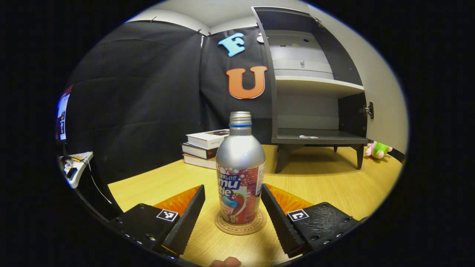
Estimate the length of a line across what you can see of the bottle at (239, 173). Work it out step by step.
True size: about 5.5 cm
Edge pixels: (216, 173), (264, 173)
Apparent size = 264 - 216 = 48 px
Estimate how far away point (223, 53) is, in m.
0.807
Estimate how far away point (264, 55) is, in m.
0.703
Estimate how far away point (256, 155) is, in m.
0.126
